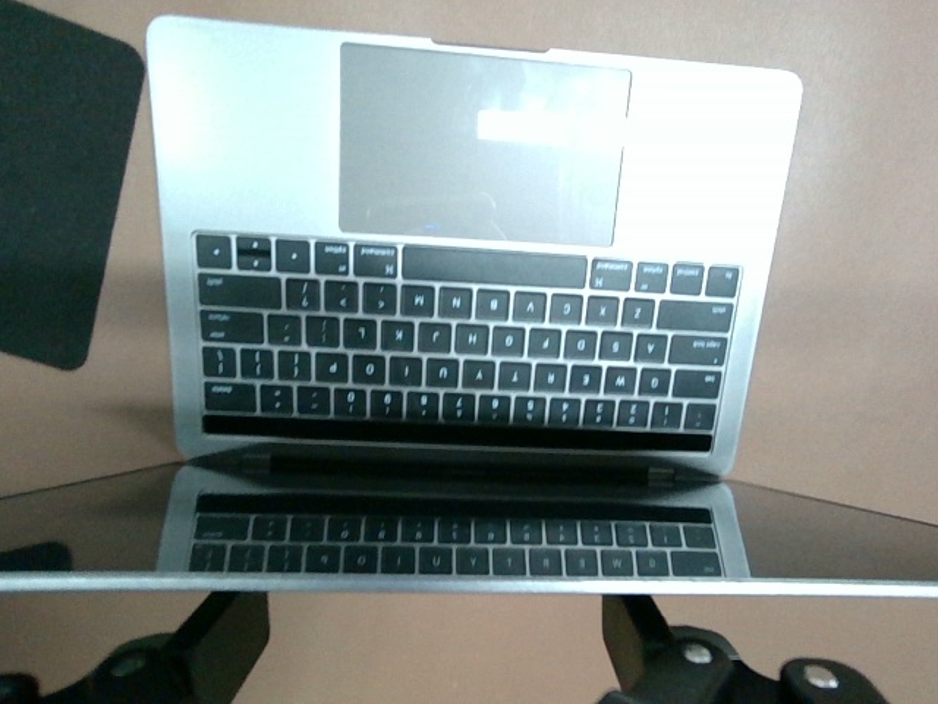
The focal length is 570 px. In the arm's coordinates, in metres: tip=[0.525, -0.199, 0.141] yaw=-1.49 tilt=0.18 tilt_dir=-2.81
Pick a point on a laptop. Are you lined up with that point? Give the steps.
Laptop: pixel (471, 294)
Where the gripper would land: (438, 527)
Error right in the picture ≈ 0.018 m
Error up in the picture ≈ 0.060 m
Picture right, in the arm's axes = (cos(yaw), sin(yaw)) = (cos(-1.49), sin(-1.49)) = (0.081, -0.997)
Picture up, in the arm's axes = (-sin(yaw), cos(yaw)) = (0.997, 0.081)
Move = error right · picture right + error up · picture up = 0.018 · (0.081, -0.997) + 0.060 · (0.997, 0.081) = (0.061, -0.013) m
Goal = tip + move = (0.525, -0.199) + (0.061, -0.013) = (0.586, -0.212) m
Distance to move = √(0.061² + (-0.013)²) = 0.062 m
Lined up (within 0.02 m)? 0.062 ≥ 0.02, so no
